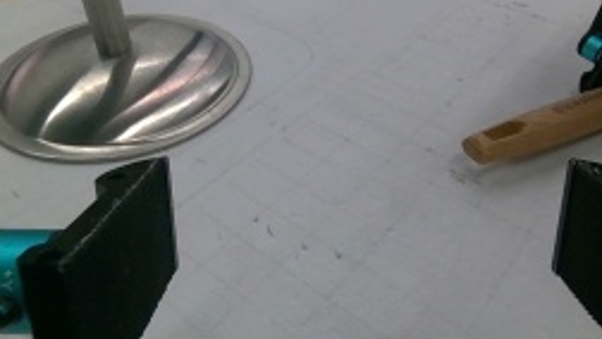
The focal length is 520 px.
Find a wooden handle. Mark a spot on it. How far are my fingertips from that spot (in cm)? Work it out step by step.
Where the fingertips would meet: pixel (359, 196), depth ~ 11.4 cm
Wooden handle: pixel (588, 113), depth ~ 26.0 cm
Ahead = object depth - fingertip depth = 26.0 - 11.4 = 14.6 cm
Right of the fingertips ~ 12.8 cm
Down from the fingertips ~ -3.2 cm
Distance = sqrt(ahead**2 + right**2 + down**2) = sqrt(14.6**2 + 12.8**2 + (-3.2)**2) = 19.7 cm
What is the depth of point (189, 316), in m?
0.19
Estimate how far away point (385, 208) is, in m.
0.23
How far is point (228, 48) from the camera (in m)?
0.32
